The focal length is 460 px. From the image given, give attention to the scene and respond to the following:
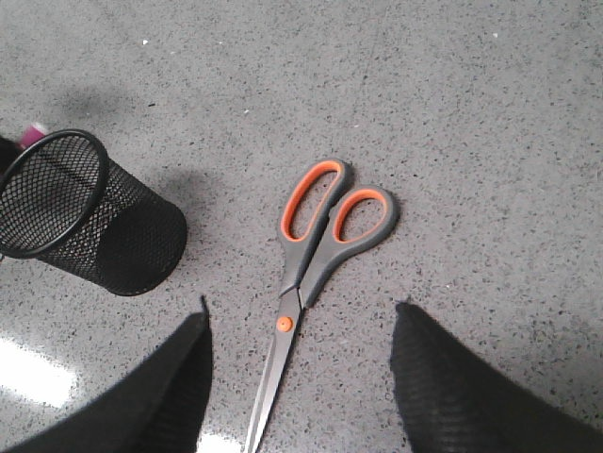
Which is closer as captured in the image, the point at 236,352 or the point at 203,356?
the point at 203,356

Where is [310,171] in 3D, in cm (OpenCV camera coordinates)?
(0.4, -3.2, 32.9)

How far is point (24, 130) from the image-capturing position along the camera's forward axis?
48.6 centimetres

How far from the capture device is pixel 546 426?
6.5 cm

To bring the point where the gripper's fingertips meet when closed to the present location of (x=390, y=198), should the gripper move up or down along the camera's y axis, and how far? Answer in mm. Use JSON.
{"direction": "up", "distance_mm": 44}

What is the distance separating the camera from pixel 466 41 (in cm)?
35.1

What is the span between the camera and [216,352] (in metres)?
0.31

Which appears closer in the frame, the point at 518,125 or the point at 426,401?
the point at 426,401

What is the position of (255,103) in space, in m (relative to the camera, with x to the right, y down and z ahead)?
(-0.042, -0.097, 0.395)

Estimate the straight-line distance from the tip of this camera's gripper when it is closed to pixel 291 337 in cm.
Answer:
17.6

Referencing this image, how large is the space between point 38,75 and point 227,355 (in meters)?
0.42

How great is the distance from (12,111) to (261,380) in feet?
1.40

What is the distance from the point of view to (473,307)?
26.6cm

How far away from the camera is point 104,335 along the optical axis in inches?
13.44

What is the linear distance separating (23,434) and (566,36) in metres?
0.47

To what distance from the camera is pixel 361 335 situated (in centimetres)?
28.0

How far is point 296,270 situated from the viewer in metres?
0.30

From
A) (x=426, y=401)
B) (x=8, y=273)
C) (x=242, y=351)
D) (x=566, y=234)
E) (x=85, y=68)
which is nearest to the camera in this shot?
(x=426, y=401)

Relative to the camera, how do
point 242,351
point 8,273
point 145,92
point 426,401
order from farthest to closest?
point 145,92 → point 8,273 → point 242,351 → point 426,401

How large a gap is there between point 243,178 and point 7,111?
33.0 centimetres

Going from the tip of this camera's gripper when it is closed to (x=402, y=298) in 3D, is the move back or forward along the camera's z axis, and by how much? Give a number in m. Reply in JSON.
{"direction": "forward", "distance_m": 0.164}

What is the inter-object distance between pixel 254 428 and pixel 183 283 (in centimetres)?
11.6

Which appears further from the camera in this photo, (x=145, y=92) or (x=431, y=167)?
(x=145, y=92)

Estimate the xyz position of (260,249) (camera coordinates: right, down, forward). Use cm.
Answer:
(-3.2, 2.4, 32.9)

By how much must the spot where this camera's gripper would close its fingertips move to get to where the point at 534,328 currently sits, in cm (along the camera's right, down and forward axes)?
(12.3, 2.9, 13.4)

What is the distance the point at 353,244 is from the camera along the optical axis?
0.29 metres

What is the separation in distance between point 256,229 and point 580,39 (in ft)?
0.86
